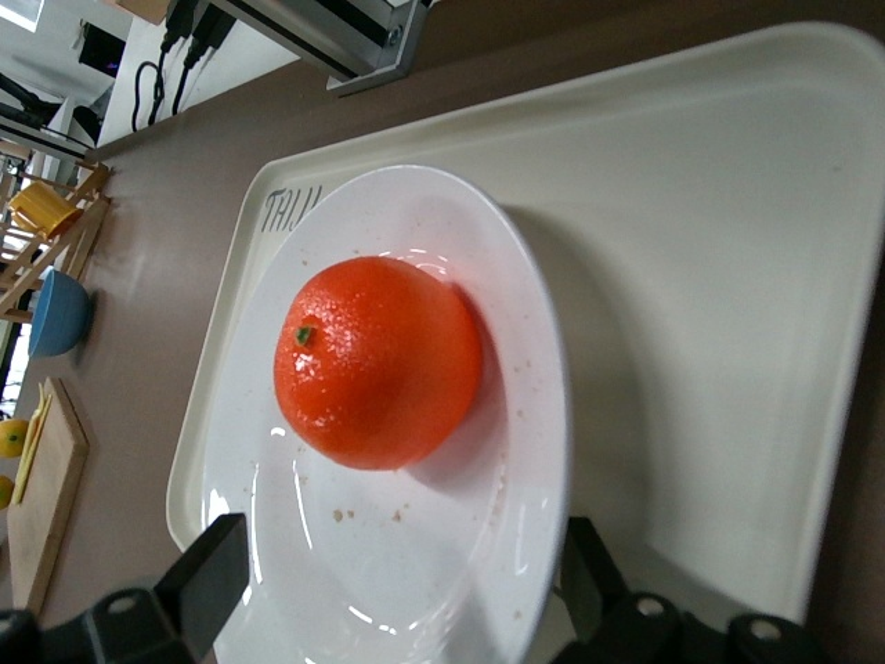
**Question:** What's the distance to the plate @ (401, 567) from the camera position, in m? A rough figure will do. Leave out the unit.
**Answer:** 0.20

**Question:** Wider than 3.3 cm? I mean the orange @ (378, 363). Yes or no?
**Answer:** Yes.

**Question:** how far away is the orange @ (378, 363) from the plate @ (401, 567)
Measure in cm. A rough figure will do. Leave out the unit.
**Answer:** 9

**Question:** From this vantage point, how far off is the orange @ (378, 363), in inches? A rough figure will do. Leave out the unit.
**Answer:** 6

